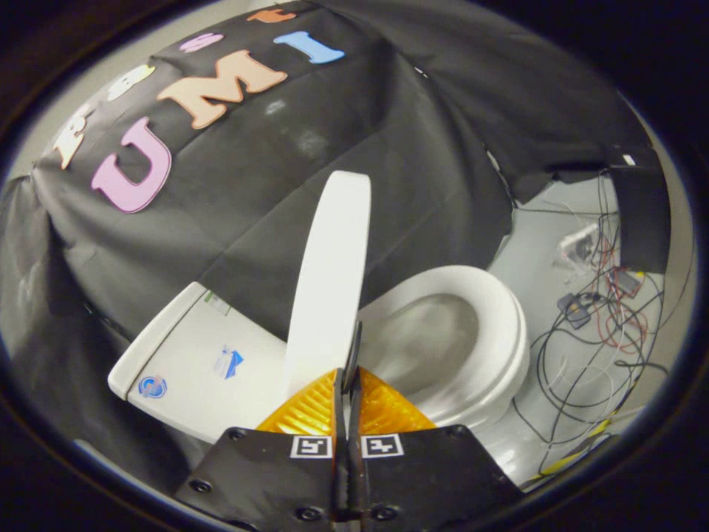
* **real distance point [529, 253] to the seat near [502, 332] (cm):** 67
* **real distance the pale floor near [536, 258] to the tank near [196, 363] (cm):** 99
* **real distance point [481, 206] to point [492, 145] (cm):** 39
* **real distance point [450, 195] to point [367, 155] (cm):** 34
* **real distance point [196, 281] to point [469, 223] (cm):** 94
* **the pale floor near [536, 258] depth value (cm):** 67
